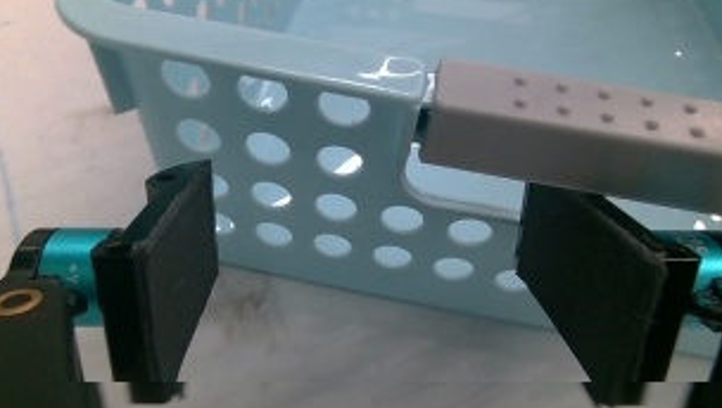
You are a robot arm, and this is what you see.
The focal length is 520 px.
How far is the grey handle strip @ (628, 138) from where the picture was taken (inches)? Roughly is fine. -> 3in
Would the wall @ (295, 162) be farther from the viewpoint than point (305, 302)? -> no
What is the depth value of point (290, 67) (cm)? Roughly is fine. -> 9cm
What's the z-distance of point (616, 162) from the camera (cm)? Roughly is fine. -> 8cm
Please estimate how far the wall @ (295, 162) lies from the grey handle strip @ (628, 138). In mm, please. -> 60mm
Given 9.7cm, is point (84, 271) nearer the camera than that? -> yes
